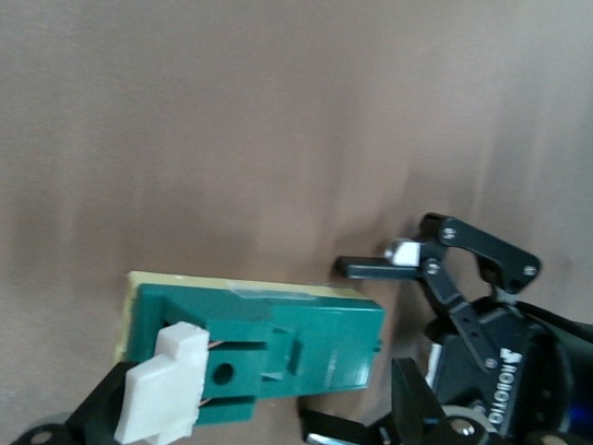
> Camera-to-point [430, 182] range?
25.1 centimetres
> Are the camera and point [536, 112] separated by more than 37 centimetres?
nope
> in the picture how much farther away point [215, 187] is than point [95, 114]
2.9 centimetres
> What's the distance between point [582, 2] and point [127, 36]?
30.4 centimetres
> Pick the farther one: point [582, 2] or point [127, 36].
point [582, 2]
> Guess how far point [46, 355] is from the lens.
16.8 centimetres
